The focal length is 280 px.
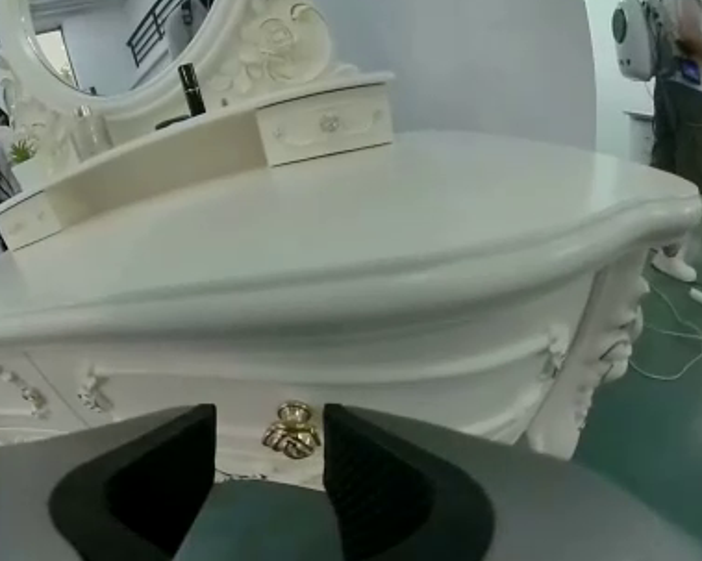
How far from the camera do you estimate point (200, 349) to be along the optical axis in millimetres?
105

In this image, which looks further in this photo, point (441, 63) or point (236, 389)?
point (441, 63)

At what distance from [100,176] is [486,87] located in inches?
28.17

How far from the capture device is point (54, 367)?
12.3 centimetres

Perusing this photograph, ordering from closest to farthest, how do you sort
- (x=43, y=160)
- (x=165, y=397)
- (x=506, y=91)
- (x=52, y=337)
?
(x=52, y=337) → (x=165, y=397) → (x=43, y=160) → (x=506, y=91)

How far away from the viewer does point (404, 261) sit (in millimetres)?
93

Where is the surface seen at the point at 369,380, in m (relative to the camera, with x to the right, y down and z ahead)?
(0.009, 0.045, 0.127)

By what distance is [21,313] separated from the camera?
0.089 m

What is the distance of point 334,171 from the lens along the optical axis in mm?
256

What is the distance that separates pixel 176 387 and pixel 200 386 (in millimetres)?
19

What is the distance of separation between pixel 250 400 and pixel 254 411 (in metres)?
0.010

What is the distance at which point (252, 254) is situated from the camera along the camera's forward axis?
0.361ft

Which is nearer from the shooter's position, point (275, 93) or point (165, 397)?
point (165, 397)

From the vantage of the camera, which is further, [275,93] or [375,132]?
[375,132]

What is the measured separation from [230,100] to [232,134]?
11.5 centimetres

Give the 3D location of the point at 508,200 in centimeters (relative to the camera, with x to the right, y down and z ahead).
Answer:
(7.8, -3.7, 13.3)

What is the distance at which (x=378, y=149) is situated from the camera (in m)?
0.340

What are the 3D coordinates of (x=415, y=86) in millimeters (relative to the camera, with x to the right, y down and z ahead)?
(159, -405, 538)

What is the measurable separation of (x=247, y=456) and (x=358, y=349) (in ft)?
0.404

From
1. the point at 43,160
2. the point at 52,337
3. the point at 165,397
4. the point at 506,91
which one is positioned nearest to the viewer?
the point at 52,337

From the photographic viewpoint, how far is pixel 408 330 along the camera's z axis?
0.103 metres

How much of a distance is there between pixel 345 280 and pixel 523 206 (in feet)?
0.310

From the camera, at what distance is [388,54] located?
0.522 metres
